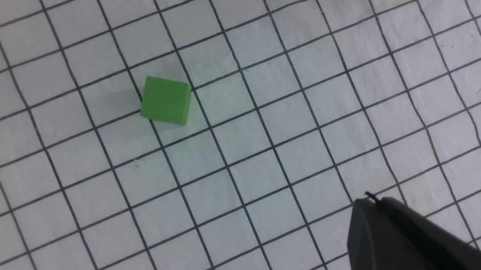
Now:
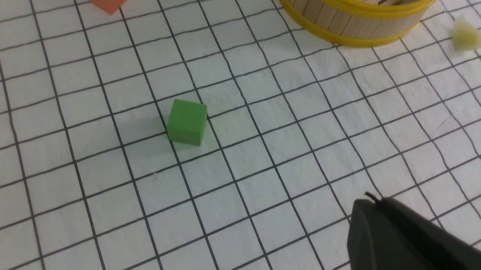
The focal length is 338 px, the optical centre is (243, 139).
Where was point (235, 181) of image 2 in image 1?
[227, 166]
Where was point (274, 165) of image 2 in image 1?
[272, 146]
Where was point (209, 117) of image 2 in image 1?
[194, 88]
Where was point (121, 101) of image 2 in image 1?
[86, 70]
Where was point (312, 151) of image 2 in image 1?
[319, 128]
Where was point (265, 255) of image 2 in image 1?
[260, 245]
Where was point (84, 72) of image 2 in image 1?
[37, 33]
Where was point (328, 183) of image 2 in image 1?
[335, 165]
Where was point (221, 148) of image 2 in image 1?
[210, 127]
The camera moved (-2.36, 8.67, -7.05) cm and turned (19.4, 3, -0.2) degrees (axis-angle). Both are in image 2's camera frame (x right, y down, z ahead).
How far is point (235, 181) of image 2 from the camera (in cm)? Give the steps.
In image 1: (227, 166)
Lens distortion: small
With the camera's turn undone = (227, 166) rotated by (-19.4, -3, 0.2) degrees = (206, 290)
Disparity in y = 290 − 181 = 109 px
Pixels from centre = 290 − 139 = 151 px
Depth = (focal length × move down − pixels from centre × move ahead) / disparity = (338 × 8.67 − 151 × (-7.05)) / 109 = (2930.46 − (-1064.55)) / 109 = 3995.01 / 109 = 36.7 cm
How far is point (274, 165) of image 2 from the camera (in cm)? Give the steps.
In image 1: (272, 146)
Lens distortion: small
With the camera's turn undone = (272, 146) rotated by (-19.4, -3, 0.2) degrees = (255, 266)
Disparity in y = 266 − 165 = 101 px
Pixels from centre = 266 − 139 = 127 px
Depth = (focal length × move down − pixels from centre × move ahead) / disparity = (338 × 8.67 − 127 × (-7.05)) / 101 = (2930.46 − (-895.35)) / 101 = 3825.81 / 101 = 37.9 cm
